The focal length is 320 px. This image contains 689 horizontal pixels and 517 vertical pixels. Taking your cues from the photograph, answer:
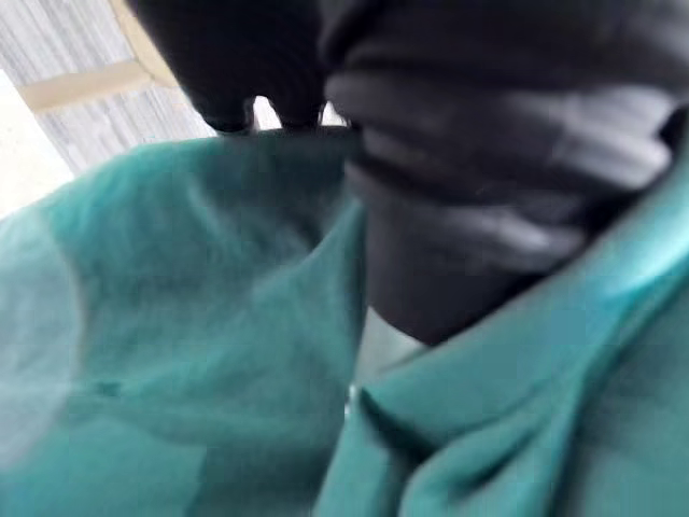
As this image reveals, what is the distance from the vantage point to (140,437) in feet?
0.260

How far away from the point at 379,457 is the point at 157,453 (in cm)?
5.4

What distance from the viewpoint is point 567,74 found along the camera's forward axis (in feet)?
0.157

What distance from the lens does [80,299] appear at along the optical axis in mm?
91

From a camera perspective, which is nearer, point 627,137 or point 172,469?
point 627,137

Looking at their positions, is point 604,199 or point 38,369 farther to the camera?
point 38,369

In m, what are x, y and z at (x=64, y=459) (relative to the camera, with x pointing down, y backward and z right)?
(0.045, -0.077, -0.069)

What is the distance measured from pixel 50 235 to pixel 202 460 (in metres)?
0.075

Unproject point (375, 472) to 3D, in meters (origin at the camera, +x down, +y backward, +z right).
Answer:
(0.037, -0.060, 0.004)

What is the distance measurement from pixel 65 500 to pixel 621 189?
0.121m

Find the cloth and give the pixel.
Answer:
[193, 323]

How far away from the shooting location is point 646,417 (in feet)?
0.210

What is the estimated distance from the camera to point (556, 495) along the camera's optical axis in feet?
0.172

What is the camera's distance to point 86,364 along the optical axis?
0.088 metres

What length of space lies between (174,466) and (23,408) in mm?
45

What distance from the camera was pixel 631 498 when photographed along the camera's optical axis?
61 millimetres

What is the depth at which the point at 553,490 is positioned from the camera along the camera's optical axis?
2.00 inches
